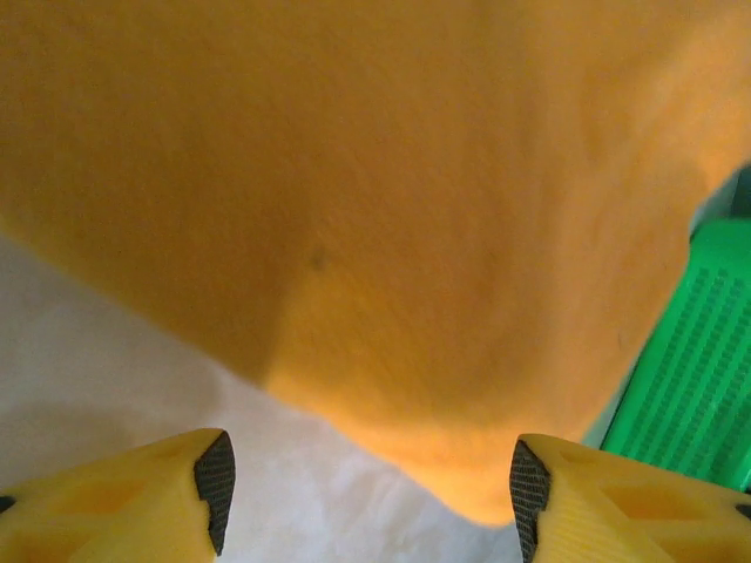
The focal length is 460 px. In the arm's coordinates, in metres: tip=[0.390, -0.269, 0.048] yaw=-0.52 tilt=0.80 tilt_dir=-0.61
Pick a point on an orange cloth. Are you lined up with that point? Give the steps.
Orange cloth: pixel (413, 211)
Where the gripper would land if lowered vertically: (286, 385)
Error right in the image ≈ 0.044 m
Error up in the image ≈ 0.032 m
Image right, in the arm's axes = (cos(yaw), sin(yaw)) = (cos(-0.52), sin(-0.52)) = (0.868, -0.497)
Image up, in the arm's axes = (-sin(yaw), cos(yaw)) = (0.497, 0.868)
Move = error right * image right + error up * image up = 0.044 * (0.868, -0.497) + 0.032 * (0.497, 0.868) = (0.054, 0.006) m
Target = tip + move = (0.390, -0.269) + (0.054, 0.006) = (0.444, -0.263) m
Distance to move = sqrt(0.054^2 + 0.006^2) = 0.054 m
Lined up (within 0.02 m)? 0.054 >= 0.02, so no
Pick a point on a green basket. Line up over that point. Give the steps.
Green basket: pixel (682, 421)
Where the gripper would land if lowered vertically: (286, 385)
Error right in the image ≈ 0.322 m
Error up in the image ≈ -0.203 m
Image right, in the arm's axes = (cos(yaw), sin(yaw)) = (cos(-0.52), sin(-0.52)) = (0.868, -0.497)
Image up, in the arm's axes = (-sin(yaw), cos(yaw)) = (0.497, 0.868)
Move = error right * image right + error up * image up = 0.322 * (0.868, -0.497) + (-0.203) * (0.497, 0.868) = (0.179, -0.336) m
Target = tip + move = (0.390, -0.269) + (0.179, -0.336) = (0.569, -0.605) m
Distance to move = sqrt(0.179^2 + (-0.336)^2) = 0.381 m
Already lined up (within 0.02 m)? 0.381 >= 0.02, so no
